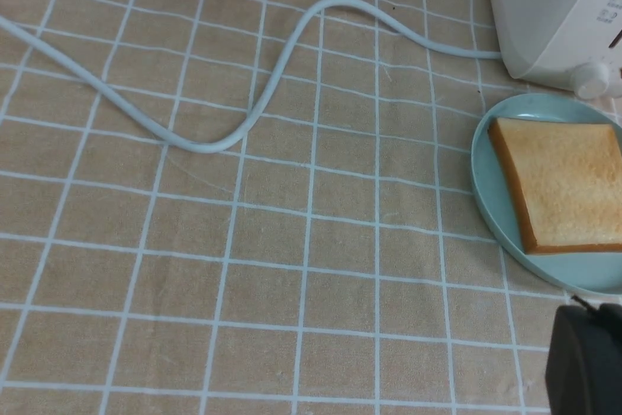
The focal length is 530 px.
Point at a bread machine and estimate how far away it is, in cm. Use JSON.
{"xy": [574, 32], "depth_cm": 41.1}
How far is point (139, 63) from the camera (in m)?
0.369
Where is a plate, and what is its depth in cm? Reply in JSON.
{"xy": [603, 273], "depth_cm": 39.9}
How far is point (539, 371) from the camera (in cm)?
35.6
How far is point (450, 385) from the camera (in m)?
0.330
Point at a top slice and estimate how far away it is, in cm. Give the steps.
Pixel: (580, 209)
Opposite edges: (553, 122), (592, 251)
Size in pixels = √((592 - 553)² + (251 - 122)²) = 135 px
Physical size ≈ 11.1 cm
Depth = focal length · physical size / size in pixels = 530 · 11.1 / 135 = 43.6 cm
